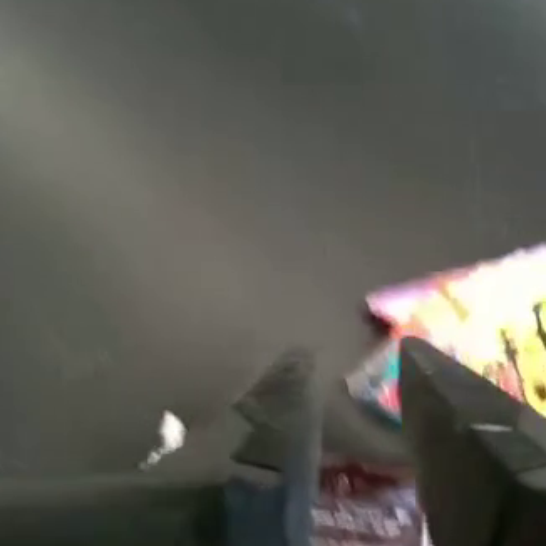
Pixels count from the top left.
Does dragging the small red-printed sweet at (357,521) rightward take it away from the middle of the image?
yes
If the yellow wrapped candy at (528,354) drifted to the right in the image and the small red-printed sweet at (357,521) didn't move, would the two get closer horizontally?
no
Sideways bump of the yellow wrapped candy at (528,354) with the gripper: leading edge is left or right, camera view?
right
